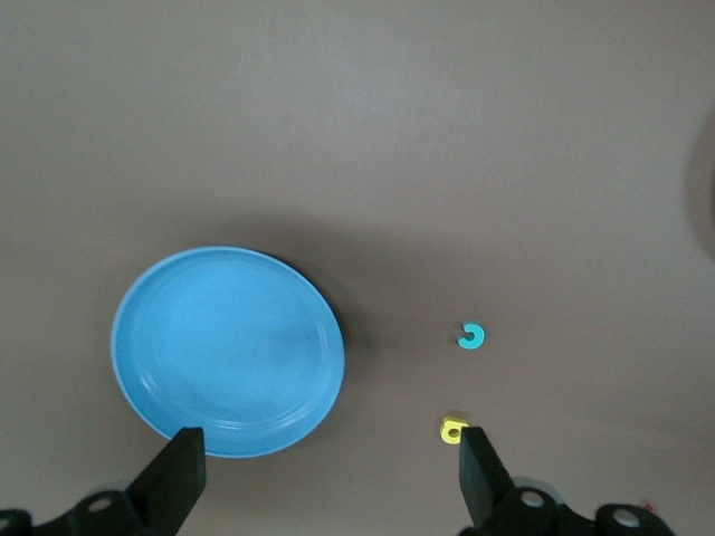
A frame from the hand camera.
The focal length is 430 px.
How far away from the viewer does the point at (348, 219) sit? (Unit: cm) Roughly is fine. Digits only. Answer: 37
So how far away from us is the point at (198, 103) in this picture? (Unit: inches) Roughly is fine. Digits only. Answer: 13
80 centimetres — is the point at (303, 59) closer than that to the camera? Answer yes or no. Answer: yes
